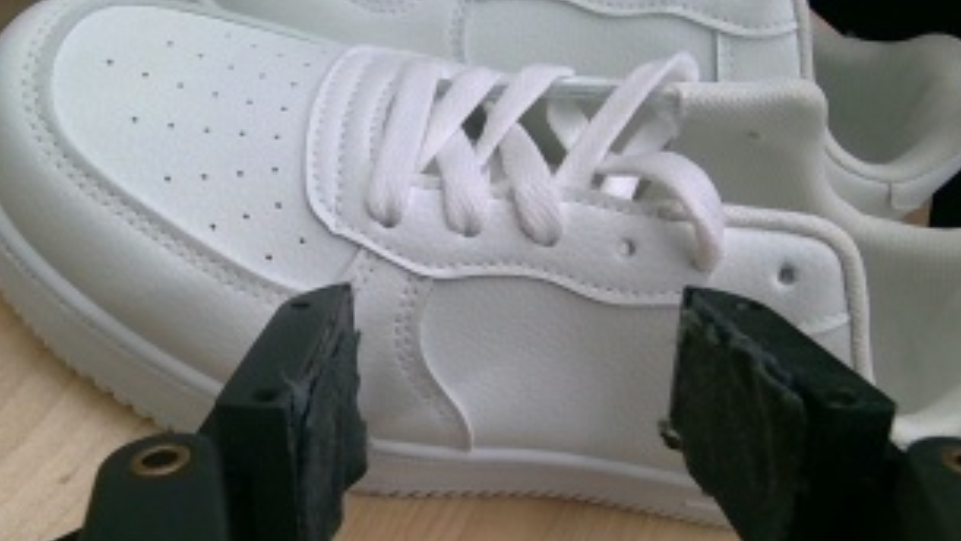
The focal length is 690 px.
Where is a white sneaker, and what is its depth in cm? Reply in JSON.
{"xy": [219, 162], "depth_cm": 12.9}
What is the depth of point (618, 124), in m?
0.14
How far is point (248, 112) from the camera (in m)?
0.14
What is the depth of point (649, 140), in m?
0.15
